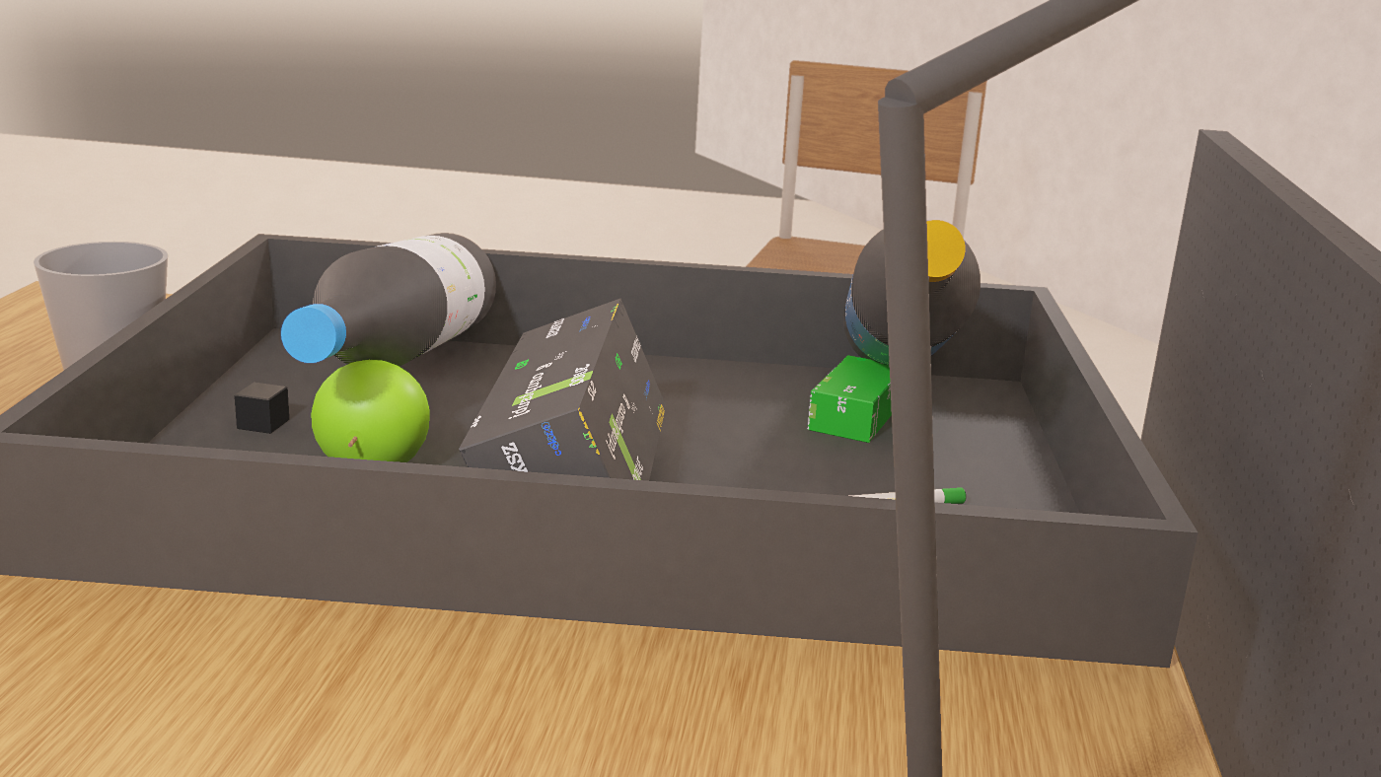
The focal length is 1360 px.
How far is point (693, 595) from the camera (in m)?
0.673
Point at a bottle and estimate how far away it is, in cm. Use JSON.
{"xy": [394, 301], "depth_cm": 80.7}
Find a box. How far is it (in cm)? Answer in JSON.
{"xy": [851, 400], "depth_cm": 90.0}
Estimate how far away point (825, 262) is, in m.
2.886
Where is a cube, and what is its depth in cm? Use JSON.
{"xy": [261, 407], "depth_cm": 86.4}
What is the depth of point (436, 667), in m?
0.638
